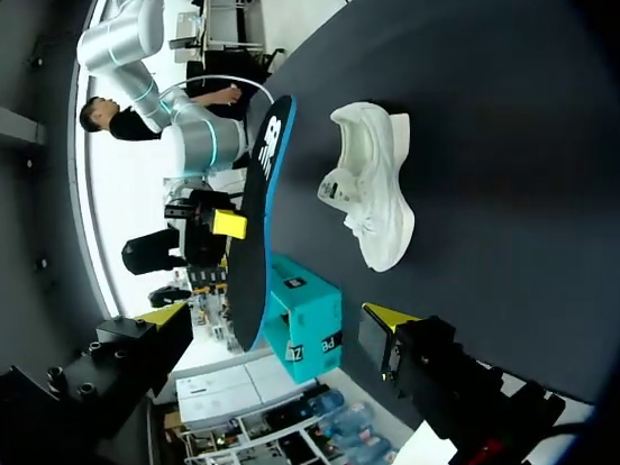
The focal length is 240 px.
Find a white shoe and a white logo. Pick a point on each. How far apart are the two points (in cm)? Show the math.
White shoe: pixel (362, 189), depth ≈ 31.8 cm
White logo: pixel (267, 153), depth ≈ 20.8 cm
Gap in the image plane ≈ 13.0 cm
Depth gap = 31.8 − 20.8 = 11.0 cm
Distance = √(gap in the image plane² + depth gap²) = √(13.0² + 11.0²) = 17.0 cm
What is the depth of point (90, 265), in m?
2.310
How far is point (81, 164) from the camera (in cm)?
217.1
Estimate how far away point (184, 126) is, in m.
0.422
